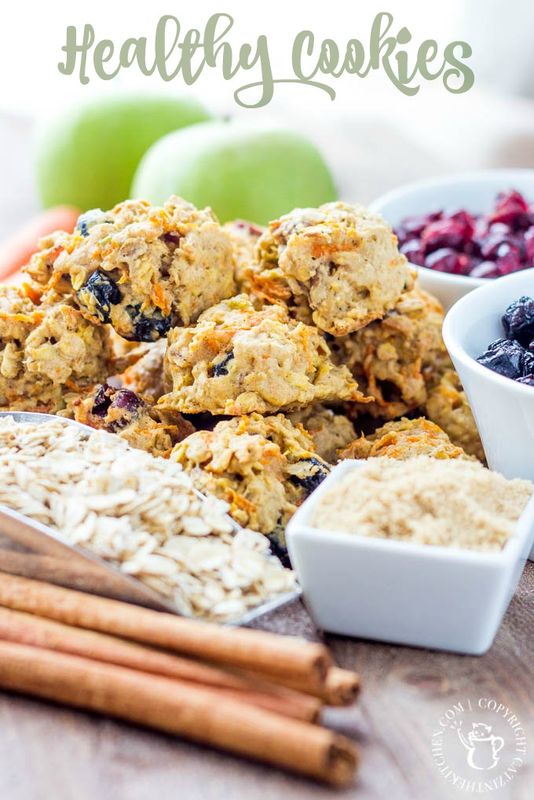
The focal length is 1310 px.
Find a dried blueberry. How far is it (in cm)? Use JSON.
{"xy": [99, 295], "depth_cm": 38.0}
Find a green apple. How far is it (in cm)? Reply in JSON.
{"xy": [236, 171], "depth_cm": 57.9}
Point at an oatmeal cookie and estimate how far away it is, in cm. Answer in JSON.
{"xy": [250, 363], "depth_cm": 36.8}
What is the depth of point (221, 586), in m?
0.33
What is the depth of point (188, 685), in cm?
31.5
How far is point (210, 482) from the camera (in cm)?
35.3
